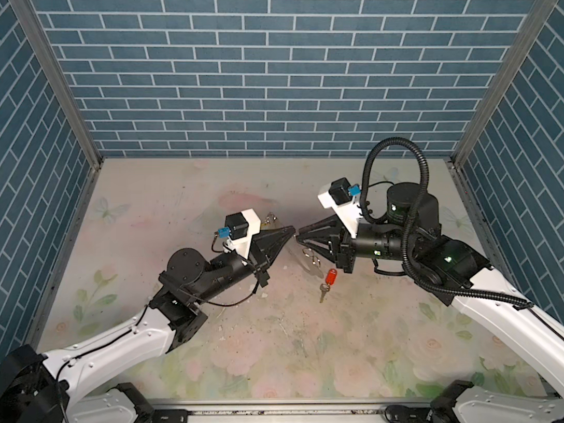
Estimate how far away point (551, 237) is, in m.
0.88
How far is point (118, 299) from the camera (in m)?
0.93
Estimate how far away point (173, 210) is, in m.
1.11
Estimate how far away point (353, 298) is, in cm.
93.6
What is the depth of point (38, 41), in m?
0.93
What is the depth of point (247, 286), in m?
0.95
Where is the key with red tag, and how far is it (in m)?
(330, 279), 0.966 m
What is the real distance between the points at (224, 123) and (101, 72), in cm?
36.3
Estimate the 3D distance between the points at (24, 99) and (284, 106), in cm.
66.5
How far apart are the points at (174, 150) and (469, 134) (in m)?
0.93
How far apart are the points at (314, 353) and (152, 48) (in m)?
0.84
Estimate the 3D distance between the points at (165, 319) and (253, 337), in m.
0.34
